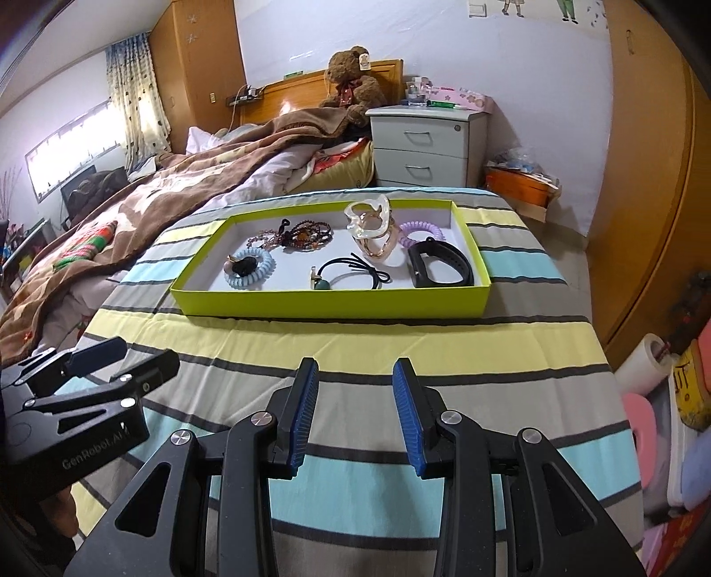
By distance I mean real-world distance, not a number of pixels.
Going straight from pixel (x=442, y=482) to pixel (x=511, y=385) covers 7.9 centimeters.
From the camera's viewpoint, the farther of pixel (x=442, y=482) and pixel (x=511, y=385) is pixel (x=511, y=385).
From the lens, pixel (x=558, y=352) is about 16.3 centimeters away.
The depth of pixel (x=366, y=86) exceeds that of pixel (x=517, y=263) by 68.5 centimeters.
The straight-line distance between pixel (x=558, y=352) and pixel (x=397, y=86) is 141.4 centimeters.
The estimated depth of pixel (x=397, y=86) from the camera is 105.1 centimeters.
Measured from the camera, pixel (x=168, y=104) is 157.2 centimeters away.
